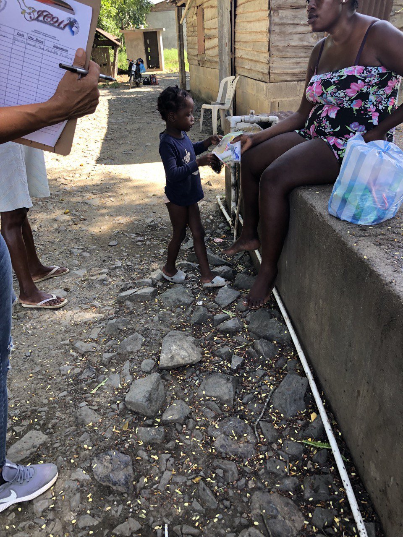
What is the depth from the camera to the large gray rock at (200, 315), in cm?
262.3
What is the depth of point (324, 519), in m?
1.479
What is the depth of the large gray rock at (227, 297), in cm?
281.1
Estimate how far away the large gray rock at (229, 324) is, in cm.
248.0
